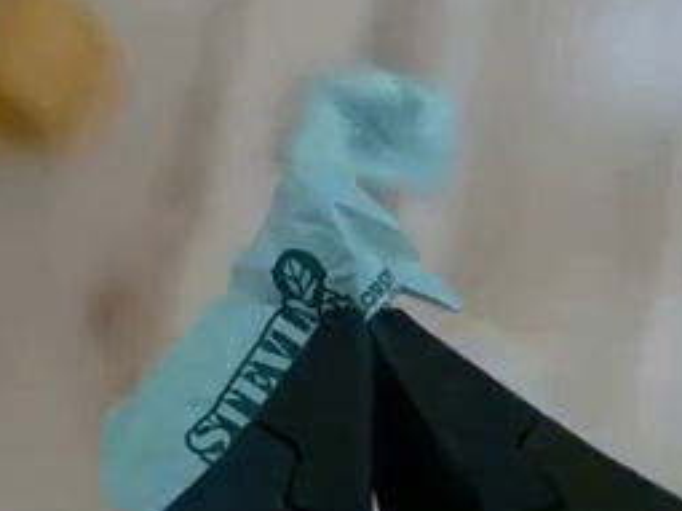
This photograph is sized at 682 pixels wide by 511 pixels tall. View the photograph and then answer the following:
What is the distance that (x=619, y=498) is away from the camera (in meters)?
0.064

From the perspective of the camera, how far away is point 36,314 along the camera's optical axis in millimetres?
216

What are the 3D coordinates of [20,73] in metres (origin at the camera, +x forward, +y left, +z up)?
(0.196, 0.076, 0.043)

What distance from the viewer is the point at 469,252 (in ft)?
0.942

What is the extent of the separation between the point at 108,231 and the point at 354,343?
5.73 inches

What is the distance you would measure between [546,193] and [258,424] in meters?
0.245

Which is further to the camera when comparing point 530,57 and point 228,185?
point 530,57

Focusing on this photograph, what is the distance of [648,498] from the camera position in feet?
0.212

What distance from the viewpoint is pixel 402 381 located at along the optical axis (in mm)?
86

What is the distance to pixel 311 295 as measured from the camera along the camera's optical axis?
11.6 cm

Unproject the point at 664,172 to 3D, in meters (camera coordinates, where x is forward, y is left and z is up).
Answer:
(0.335, -0.122, 0.032)

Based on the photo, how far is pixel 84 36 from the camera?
0.215 metres

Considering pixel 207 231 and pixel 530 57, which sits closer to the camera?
pixel 207 231

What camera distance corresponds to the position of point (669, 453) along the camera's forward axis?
1.098 feet

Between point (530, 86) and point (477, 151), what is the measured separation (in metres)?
0.034

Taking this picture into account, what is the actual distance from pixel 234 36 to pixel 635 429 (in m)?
0.202

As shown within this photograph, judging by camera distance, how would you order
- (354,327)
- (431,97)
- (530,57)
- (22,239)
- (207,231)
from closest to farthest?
1. (354,327)
2. (22,239)
3. (207,231)
4. (431,97)
5. (530,57)

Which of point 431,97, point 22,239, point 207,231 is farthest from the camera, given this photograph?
point 431,97

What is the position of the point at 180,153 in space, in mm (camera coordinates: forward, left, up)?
(236, 45, 28)

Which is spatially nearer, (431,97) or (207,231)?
(207,231)

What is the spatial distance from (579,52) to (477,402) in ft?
0.852

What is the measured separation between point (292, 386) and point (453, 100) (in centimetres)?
21.5

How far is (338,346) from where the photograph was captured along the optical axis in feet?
0.309
